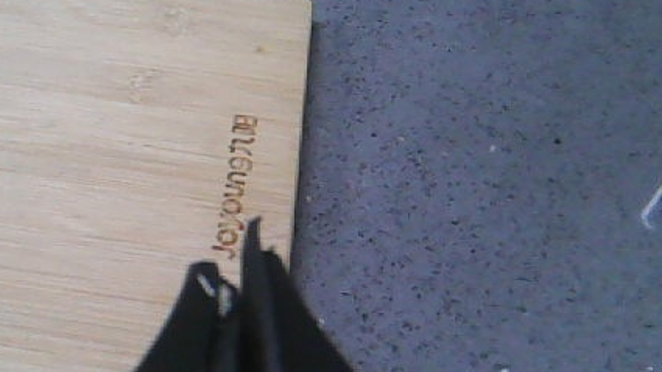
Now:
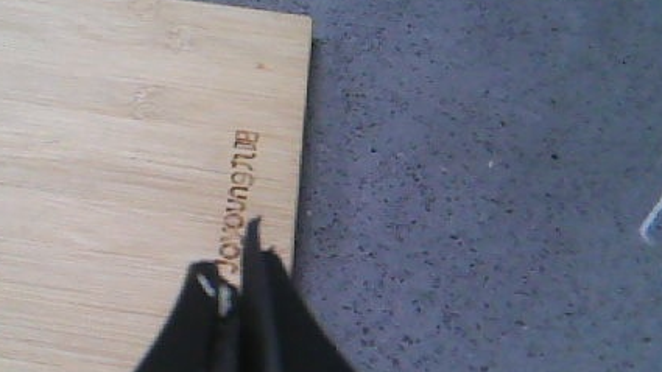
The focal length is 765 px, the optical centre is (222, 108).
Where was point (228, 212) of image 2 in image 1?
[226, 197]
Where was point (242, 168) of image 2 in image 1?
[240, 153]
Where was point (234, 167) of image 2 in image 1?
[232, 152]
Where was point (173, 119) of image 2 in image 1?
[171, 103]
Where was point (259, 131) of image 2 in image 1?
[258, 116]
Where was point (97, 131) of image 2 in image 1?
[93, 115]
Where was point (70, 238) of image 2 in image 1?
[66, 224]
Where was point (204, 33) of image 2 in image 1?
[203, 16]
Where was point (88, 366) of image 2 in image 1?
[83, 353]
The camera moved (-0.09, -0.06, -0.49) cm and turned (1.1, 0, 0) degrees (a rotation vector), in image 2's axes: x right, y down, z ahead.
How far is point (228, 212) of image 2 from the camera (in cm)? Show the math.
In image 1: (226, 197)
Lens distortion: small
Corrected for the turn = (226, 197) rotated by (-1.1, 0, 0) degrees = (226, 212)
Parallax in x = 226 - 228 = -2 px, too small to triangulate
Estimated depth: about 29.9 cm
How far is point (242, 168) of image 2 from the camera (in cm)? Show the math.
In image 1: (240, 153)
Lens distortion: small
Corrected for the turn = (240, 153) rotated by (-1.1, 0, 0) degrees = (240, 168)
Parallax in x = 240 - 242 = -2 px, too small to triangulate
Estimated depth: about 31.4 cm
